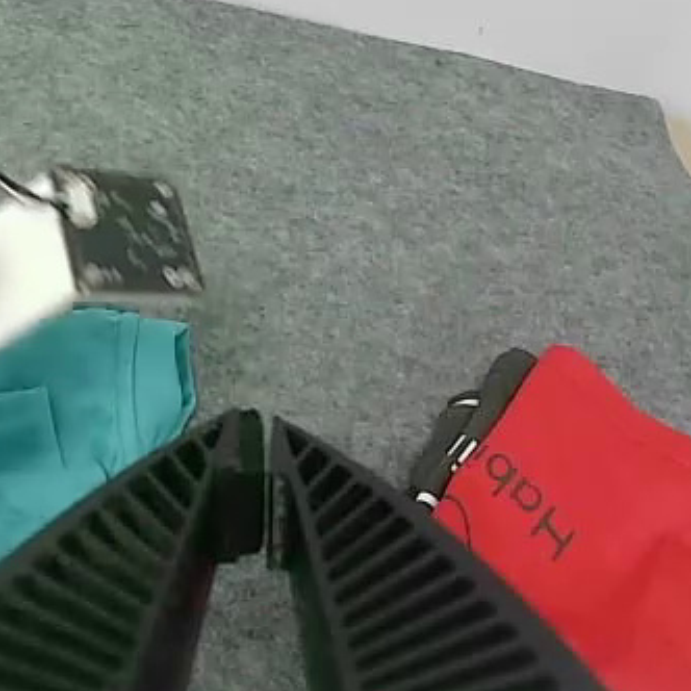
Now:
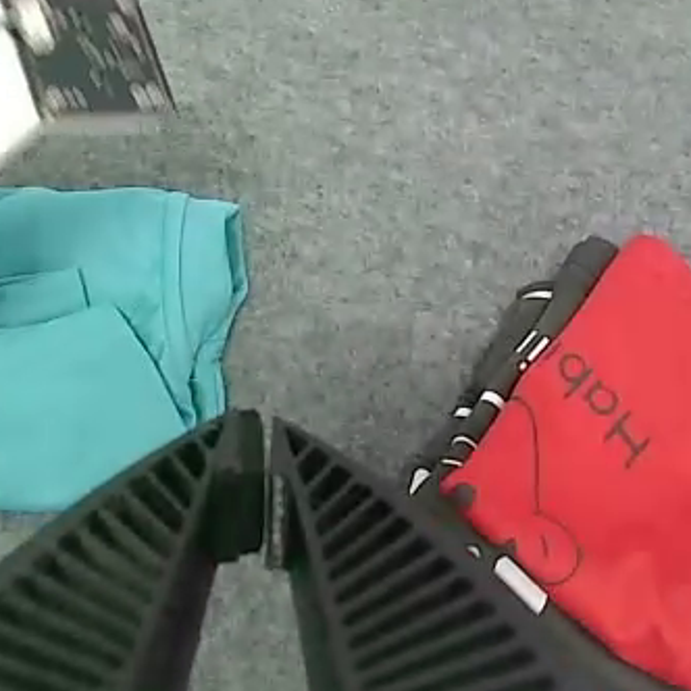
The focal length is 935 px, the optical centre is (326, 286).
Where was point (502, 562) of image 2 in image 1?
hidden
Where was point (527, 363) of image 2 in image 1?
[458, 464]
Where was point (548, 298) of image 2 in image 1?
[475, 405]
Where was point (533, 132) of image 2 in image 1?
[457, 256]
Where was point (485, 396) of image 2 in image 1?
[420, 497]
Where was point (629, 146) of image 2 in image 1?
[544, 268]
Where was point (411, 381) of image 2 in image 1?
hidden
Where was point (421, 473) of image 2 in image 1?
hidden
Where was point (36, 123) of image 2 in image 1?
moved
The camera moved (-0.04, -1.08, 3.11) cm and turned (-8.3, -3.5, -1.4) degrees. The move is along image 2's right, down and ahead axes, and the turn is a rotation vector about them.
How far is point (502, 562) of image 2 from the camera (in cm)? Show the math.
In image 1: hidden, so can't triangulate
Depth by eye ≈ 32.6 cm
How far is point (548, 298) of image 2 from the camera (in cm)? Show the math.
In image 1: (475, 405)
Lens distortion: small
With the camera's turn undone = (475, 405) rotated by (8.3, 3.5, 1.4) degrees = (532, 274)
Disparity in y = 274 - 298 = -24 px
Pixels from centre = 274 - 286 = -12 px
Depth = (focal length × move down - pixels from centre × move ahead) / disparity = (935 × (-1.08) - (-12) × 3.11) / (-24) = (-1009.8 - (-37.32)) / (-24) = -972.48 / (-24) = 40.5 cm
